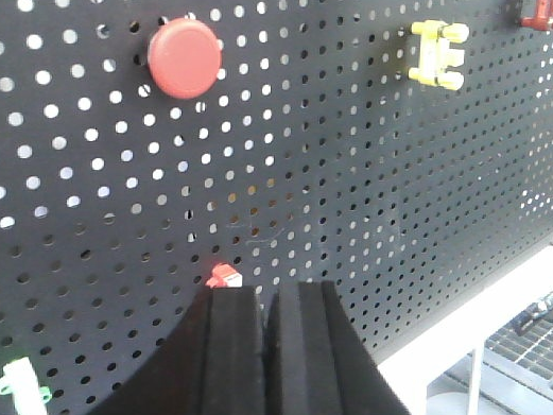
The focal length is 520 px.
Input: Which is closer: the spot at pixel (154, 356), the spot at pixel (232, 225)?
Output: the spot at pixel (154, 356)
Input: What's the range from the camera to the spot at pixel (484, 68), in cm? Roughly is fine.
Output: 46cm
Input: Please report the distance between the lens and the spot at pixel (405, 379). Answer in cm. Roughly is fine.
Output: 51cm
